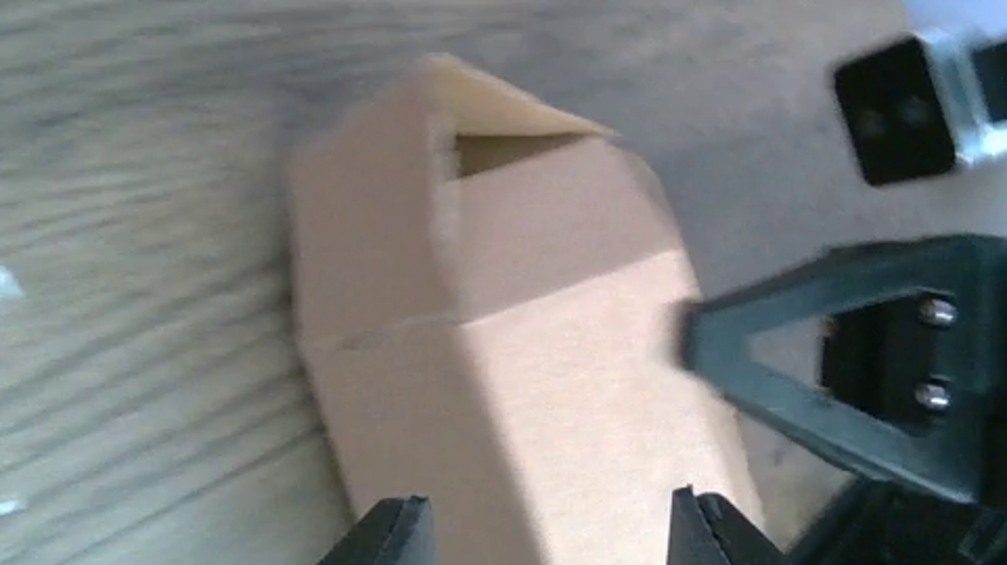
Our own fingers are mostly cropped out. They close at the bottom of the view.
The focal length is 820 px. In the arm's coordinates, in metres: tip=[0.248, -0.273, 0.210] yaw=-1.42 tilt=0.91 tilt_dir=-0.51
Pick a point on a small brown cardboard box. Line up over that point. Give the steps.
Small brown cardboard box: at (490, 268)
Where the gripper would land: (144, 484)
Gap right in the picture ≈ 0.042 m
Gap up in the picture ≈ 0.050 m
Picture right, in the arm's axes = (cos(yaw), sin(yaw)) = (cos(-1.42), sin(-1.42)) = (0.150, -0.989)
Picture up, in the arm's axes = (-sin(yaw), cos(yaw)) = (0.989, 0.150)
Move = gap right * picture right + gap up * picture up = 0.042 * (0.150, -0.989) + 0.050 * (0.989, 0.150) = (0.056, -0.034) m
Target = tip + move = (0.248, -0.273) + (0.056, -0.034) = (0.304, -0.307) m
Length of the move = sqrt(0.056^2 + (-0.034)^2) = 0.066 m
Lined up before the move (within 0.02 m)? 0.066 >= 0.02, so no
